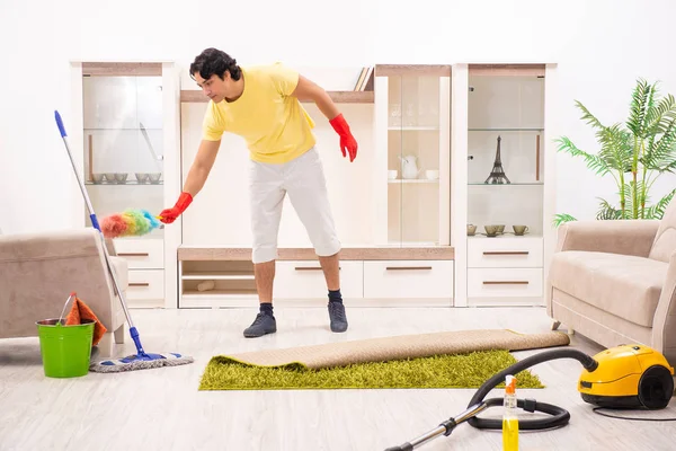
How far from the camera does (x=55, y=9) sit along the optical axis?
525cm

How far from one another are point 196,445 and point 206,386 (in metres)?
0.65

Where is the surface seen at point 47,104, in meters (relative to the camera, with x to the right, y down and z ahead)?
(-1.92, -0.80, 5.27)

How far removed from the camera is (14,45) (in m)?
5.26

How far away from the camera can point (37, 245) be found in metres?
3.25

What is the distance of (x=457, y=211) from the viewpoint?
490cm

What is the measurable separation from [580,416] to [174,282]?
9.81ft

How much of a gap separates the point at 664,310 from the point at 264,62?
10.8ft

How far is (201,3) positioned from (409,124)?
1.61 meters

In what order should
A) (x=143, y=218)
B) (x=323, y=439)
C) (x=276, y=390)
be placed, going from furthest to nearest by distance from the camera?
(x=143, y=218) > (x=276, y=390) > (x=323, y=439)

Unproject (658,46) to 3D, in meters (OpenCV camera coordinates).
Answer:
(2.18, -1.22, 5.41)

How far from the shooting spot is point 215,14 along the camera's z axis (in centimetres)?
523

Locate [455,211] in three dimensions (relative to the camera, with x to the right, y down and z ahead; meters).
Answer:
(0.73, -0.09, 4.91)

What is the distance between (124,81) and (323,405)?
3000 millimetres

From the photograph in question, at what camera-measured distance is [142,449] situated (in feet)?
7.01

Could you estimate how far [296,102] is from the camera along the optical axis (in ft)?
13.1

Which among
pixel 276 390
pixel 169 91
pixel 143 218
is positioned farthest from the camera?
pixel 169 91

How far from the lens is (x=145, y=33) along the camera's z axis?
17.1 feet

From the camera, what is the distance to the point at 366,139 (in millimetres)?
5305

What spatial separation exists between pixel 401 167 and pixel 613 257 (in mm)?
1741

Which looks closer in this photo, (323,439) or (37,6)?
(323,439)

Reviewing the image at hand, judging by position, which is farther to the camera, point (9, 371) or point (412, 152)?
point (412, 152)

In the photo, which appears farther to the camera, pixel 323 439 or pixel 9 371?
pixel 9 371
